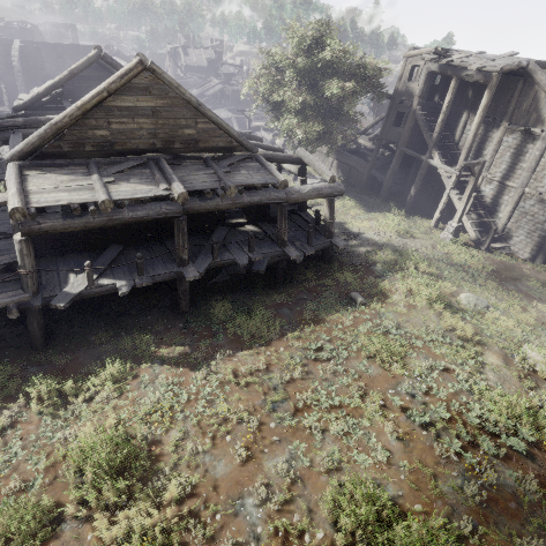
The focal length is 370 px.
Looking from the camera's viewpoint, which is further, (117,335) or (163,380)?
(117,335)

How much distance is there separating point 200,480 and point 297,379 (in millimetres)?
3745

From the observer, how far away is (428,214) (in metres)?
26.6

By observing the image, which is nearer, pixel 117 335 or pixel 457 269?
pixel 117 335

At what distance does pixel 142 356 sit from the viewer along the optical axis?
1135 cm

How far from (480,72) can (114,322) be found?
22.0 m

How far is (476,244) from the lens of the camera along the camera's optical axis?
2162 cm

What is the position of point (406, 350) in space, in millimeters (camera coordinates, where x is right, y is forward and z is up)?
(4005, 11506, -2303)

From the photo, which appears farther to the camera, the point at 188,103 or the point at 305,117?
the point at 305,117

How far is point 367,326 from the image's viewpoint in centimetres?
1241

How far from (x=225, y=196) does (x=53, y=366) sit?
743 centimetres

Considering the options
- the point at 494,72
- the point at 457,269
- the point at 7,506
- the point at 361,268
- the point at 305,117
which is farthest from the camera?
the point at 305,117

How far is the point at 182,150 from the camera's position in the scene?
13.3 m

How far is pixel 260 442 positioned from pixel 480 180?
21.5 metres

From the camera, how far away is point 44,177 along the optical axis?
35.2 ft

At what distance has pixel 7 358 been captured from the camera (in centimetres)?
1075

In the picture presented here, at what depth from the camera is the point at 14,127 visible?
14.1 m

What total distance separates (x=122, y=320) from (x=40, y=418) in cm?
411

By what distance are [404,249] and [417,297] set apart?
491 centimetres

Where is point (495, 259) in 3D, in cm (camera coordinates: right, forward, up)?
(1201, 2064, 81)

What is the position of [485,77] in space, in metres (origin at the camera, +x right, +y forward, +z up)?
(11.19, 19.62, 10.36)

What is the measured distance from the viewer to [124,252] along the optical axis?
13.0m

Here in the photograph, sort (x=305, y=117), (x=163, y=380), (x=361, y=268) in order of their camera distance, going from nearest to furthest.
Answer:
(x=163, y=380), (x=361, y=268), (x=305, y=117)
